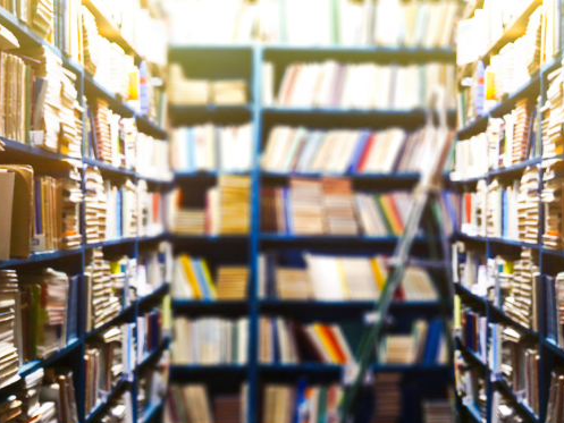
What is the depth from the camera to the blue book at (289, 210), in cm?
323.0
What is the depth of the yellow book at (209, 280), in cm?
322.5
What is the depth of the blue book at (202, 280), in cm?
321.5
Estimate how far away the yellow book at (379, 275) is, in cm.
324.6
